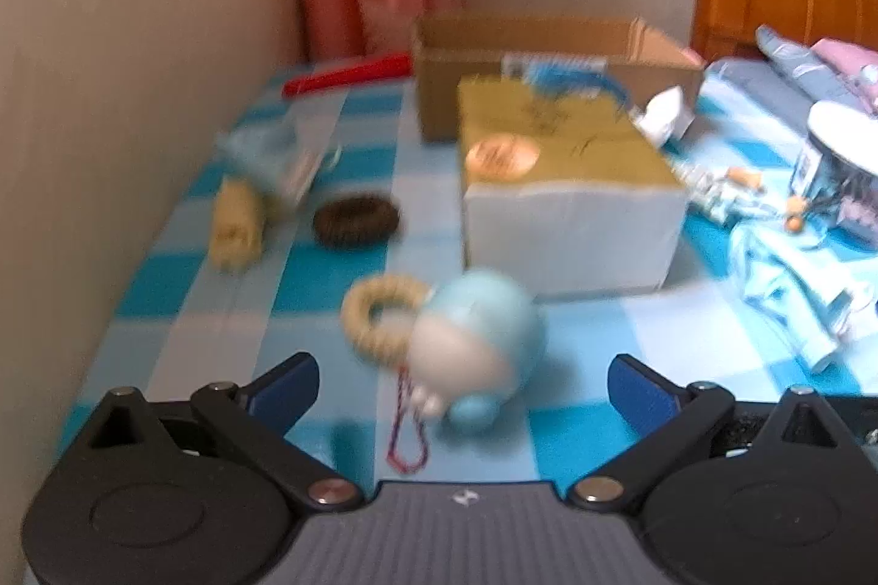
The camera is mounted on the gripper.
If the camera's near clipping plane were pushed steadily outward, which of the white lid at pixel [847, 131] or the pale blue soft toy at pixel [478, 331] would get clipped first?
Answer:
the pale blue soft toy
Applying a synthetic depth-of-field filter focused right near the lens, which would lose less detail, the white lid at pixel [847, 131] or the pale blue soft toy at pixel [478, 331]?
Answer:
the pale blue soft toy
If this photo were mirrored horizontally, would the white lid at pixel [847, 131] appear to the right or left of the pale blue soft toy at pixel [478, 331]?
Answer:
left
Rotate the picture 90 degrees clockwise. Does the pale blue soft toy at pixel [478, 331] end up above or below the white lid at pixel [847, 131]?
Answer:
above
